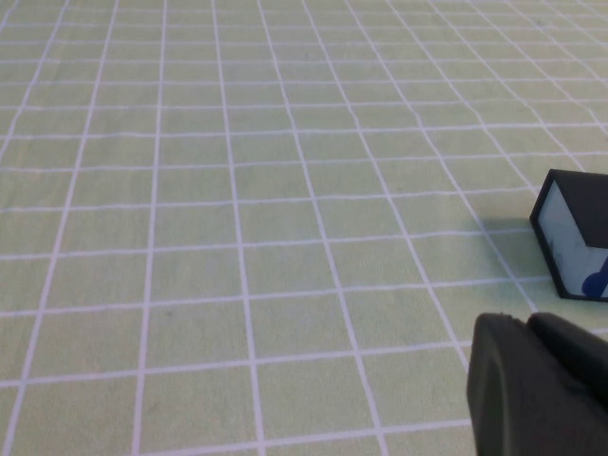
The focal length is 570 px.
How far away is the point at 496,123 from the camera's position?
44.2cm

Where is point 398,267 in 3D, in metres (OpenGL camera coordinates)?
(0.053, -0.017, -0.312)

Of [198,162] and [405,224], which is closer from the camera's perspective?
[405,224]

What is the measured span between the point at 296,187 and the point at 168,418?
0.571 feet

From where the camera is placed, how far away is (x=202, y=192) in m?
0.354

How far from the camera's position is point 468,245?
0.330m

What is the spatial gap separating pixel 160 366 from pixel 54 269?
8.7 centimetres

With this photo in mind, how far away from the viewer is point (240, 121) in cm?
42.4

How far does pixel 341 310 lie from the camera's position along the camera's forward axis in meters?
0.286

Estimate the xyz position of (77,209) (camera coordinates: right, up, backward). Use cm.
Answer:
(-12.9, 1.6, -33.4)

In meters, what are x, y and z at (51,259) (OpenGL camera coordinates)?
(-0.130, -0.012, -0.302)

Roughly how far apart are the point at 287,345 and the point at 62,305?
11.1 cm

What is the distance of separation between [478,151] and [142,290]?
0.831ft

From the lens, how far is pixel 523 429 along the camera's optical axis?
68 mm

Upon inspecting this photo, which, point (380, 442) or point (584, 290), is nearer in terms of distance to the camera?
point (380, 442)

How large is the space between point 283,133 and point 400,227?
0.409 feet

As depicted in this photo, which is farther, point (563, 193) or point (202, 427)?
point (563, 193)

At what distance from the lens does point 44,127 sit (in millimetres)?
401

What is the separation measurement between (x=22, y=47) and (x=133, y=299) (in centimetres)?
32.8

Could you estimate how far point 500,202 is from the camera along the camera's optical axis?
0.363m

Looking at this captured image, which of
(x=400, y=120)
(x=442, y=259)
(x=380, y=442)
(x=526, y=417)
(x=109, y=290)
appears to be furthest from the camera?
(x=400, y=120)

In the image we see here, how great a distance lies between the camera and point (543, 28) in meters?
0.606

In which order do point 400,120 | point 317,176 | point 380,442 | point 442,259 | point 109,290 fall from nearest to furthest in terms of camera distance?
point 380,442
point 109,290
point 442,259
point 317,176
point 400,120
